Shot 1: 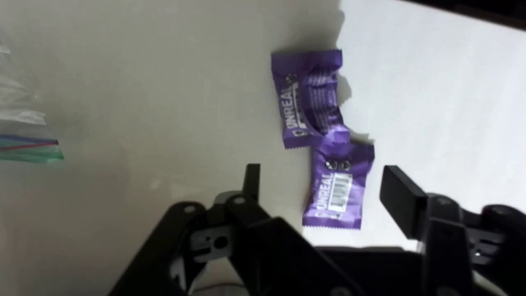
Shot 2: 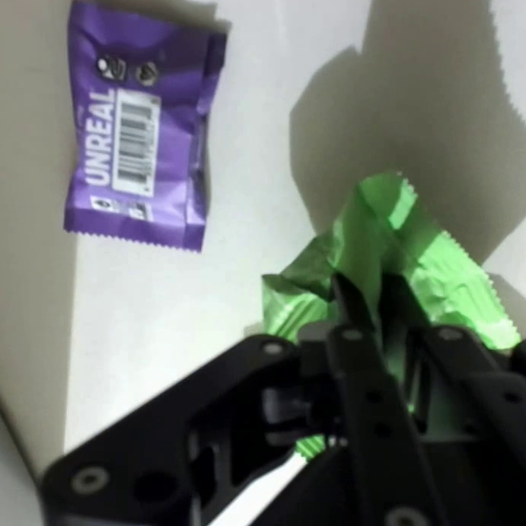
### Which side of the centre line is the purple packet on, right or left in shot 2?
left

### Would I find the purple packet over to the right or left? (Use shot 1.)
right

